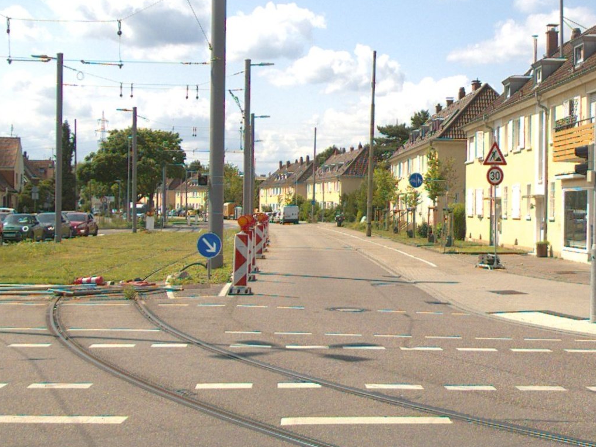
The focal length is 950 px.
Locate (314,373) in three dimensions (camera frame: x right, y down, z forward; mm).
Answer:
(167, 1419, 9445)

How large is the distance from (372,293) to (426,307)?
2992mm

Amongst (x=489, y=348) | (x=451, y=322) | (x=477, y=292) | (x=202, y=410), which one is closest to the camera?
(x=202, y=410)

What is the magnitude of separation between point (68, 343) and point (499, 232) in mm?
36852

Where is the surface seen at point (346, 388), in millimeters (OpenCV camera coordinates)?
(452, 1443, 8739)

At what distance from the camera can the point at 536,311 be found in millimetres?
16925

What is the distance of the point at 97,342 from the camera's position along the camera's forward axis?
39.1ft

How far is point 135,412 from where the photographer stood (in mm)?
7552

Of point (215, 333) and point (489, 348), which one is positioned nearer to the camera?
point (489, 348)

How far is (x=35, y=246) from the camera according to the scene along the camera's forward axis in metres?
38.8

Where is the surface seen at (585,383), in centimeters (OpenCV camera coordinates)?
(280, 150, 904)

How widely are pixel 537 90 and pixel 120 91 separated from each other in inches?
775

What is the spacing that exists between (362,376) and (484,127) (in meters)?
42.1

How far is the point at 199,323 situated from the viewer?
14.2m

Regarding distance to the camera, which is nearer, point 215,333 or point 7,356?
point 7,356

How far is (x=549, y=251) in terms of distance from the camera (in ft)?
121

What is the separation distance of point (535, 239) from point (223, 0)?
18.5 m

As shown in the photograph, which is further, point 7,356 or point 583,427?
point 7,356

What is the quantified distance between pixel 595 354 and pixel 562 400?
3652mm

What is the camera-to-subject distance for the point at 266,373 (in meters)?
9.49

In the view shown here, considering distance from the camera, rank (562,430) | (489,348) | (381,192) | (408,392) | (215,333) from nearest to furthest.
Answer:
(562,430), (408,392), (489,348), (215,333), (381,192)

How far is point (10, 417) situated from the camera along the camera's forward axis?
734 centimetres

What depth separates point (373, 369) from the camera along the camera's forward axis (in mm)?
9749
